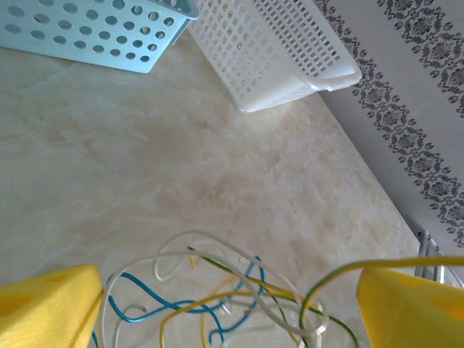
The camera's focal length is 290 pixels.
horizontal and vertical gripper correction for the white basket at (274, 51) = 5 cm to the right / 6 cm up
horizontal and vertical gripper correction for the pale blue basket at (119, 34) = 9 cm to the left / 7 cm up
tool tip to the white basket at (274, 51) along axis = 25 cm
